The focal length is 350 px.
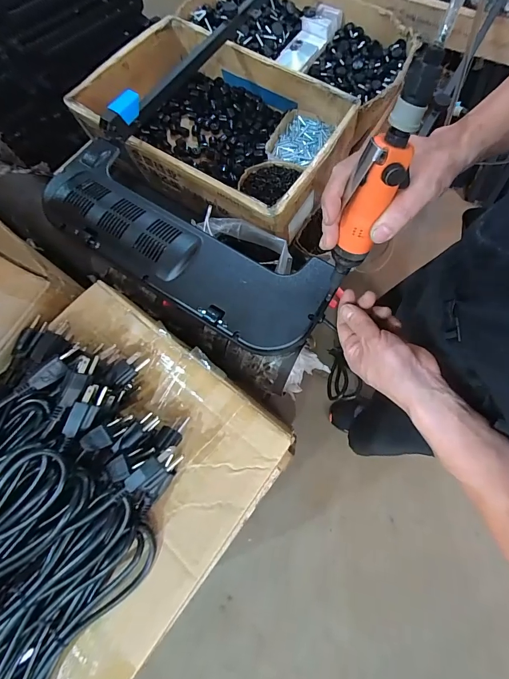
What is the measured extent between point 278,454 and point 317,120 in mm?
705

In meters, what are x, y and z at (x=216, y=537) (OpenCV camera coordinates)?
(-0.033, 0.200, 0.430)

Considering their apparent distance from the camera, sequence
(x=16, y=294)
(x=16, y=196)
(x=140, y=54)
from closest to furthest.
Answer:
(x=16, y=294)
(x=16, y=196)
(x=140, y=54)

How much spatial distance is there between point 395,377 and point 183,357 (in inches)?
10.21

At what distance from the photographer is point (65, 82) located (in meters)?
1.244

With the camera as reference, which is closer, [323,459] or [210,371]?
[210,371]

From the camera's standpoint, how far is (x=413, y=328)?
50.2 centimetres

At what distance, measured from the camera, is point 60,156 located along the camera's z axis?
143.5 centimetres

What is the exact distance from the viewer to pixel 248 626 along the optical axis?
4.151ft

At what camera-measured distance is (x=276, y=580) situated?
1299 millimetres

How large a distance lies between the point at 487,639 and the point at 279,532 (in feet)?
2.283

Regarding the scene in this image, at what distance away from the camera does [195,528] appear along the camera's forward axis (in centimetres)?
43.7

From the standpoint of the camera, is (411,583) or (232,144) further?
(411,583)

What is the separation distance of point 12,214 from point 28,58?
970 mm

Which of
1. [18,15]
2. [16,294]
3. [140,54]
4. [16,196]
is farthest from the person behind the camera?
[18,15]

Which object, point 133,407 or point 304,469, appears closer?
point 133,407

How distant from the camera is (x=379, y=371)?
390 millimetres

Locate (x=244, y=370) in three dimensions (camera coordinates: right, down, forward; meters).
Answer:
(-0.008, 0.036, 0.544)

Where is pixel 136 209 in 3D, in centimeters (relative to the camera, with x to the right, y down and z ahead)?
(-18.0, -21.1, 53.9)

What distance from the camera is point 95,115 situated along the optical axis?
0.660 m

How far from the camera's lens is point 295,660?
48.84 inches

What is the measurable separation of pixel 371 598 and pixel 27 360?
4.286 ft

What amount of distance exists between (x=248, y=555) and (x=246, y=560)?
0.016 m
